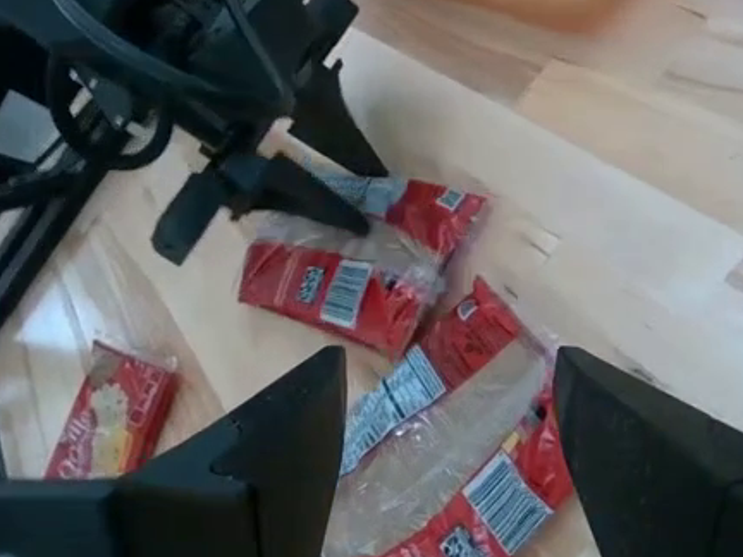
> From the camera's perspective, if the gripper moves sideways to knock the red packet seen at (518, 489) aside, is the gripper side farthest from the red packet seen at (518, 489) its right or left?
left
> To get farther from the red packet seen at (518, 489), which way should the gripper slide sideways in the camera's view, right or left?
left
